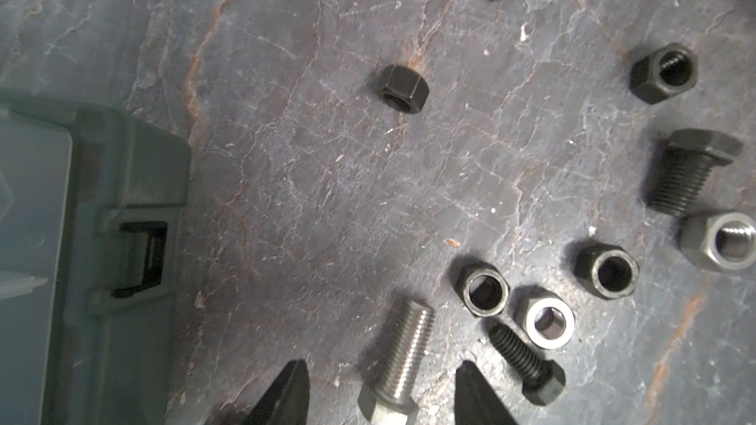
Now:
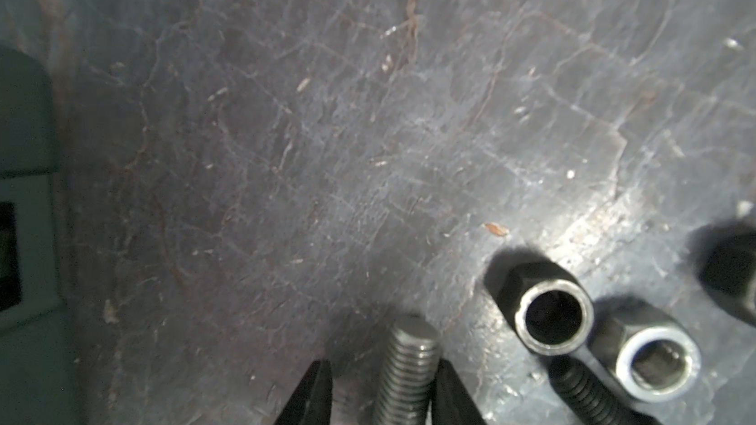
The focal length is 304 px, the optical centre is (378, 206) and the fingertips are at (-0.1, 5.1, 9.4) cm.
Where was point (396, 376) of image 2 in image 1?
[406, 329]
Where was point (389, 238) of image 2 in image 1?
[388, 248]
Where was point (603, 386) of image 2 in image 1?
[519, 338]
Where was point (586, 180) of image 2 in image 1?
[502, 214]
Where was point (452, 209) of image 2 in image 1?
[426, 230]
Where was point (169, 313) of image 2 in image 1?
[241, 301]
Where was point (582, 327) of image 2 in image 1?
[503, 298]
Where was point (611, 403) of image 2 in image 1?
[524, 349]
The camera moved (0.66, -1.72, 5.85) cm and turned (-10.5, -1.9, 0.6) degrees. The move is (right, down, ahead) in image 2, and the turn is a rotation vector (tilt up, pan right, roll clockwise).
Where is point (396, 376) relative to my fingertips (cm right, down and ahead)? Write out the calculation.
Same point in image 1: (406, 329)
Lens distortion: small
With the camera's turn undone = (406, 329) rotated by (10.5, 1.9, -0.6) degrees = (415, 268)
Parallax in y = 268 - 376 = -108 px
Pixels from centre = 268 - 206 = 62 px
Depth = (focal length × move down - pixels from centre × move ahead) / parallax = (304 × (-1.72) - 62 × 5.85) / (-108) = (-522.88 - 362.7) / (-108) = -885.58 / (-108) = 8.2 cm
Right of the camera ≈ 0.5 cm
Down from the camera ≈ 4.3 cm
From the fingertips = (right, down, depth) - fingertips = (0.5, 4.3, 8.2) - (-0.1, 5.1, 9.4) = (0.6, -0.8, -1.2) cm
Is that point where the fingertips would close? maybe
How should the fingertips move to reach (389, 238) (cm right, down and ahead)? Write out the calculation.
Same point in image 1: (388, 248)
Lens distortion: small
With the camera's turn undone = (388, 248) rotated by (10.5, 1.9, -0.6) degrees = (398, 192)
Parallax in y = 192 - 238 = -46 px
Pixels from centre = 192 - 206 = -14 px
Depth = (focal length × move down - pixels from centre × move ahead) / parallax = (304 × (-1.72) - (-14) × 5.85) / (-46) = (-522.88 - (-81.9)) / (-46) = -440.98 / (-46) = 9.6 cm
Right of the camera = (x - centre x) × depth / focal length = (389 - 378) × 9.6 / 304 = 0.3 cm
Down from the camera = (y - centre y) × depth / focal length = (238 - 206) × 9.6 / 304 = 1.0 cm
From the fingertips = (right, down, depth) - fingertips = (0.3, 1.0, 9.6) - (-0.1, 5.1, 9.4) = (0.4, -4.1, 0.2) cm
Is that point where the fingertips would close? no
